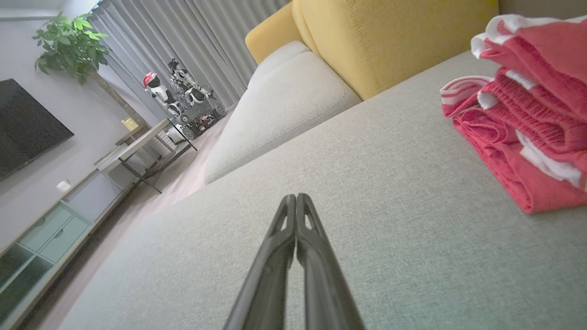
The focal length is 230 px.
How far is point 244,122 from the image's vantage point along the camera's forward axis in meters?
0.81

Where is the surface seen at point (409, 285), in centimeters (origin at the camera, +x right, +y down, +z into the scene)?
(8.7, 7.7, 16.8)

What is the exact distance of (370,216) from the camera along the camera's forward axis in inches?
8.75

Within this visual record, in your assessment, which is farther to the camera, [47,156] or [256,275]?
[47,156]

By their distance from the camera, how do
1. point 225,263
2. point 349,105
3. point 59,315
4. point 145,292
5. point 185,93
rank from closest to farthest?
point 225,263
point 145,292
point 349,105
point 59,315
point 185,93

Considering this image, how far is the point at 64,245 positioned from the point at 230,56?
303.7 centimetres

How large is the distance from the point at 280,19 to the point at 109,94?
245.1 cm

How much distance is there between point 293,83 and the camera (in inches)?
34.09

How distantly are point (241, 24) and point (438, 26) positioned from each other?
3.47 metres

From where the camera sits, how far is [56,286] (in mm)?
1810

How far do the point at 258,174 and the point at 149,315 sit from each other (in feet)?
0.85

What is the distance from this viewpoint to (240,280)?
0.25m

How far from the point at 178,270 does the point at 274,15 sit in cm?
288.8

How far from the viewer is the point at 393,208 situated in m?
0.22

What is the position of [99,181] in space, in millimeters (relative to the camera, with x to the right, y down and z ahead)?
(-1932, -17, 2196)

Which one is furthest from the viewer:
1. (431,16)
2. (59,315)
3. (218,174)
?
(59,315)

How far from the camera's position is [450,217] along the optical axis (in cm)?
18.4

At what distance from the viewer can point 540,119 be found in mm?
152

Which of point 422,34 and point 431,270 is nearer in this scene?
point 431,270

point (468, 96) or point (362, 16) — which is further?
point (362, 16)

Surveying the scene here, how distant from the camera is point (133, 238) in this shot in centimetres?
54.6

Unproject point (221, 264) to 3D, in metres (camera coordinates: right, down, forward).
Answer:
(-0.092, 0.103, 0.286)

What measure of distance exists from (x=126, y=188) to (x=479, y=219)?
117.36 inches
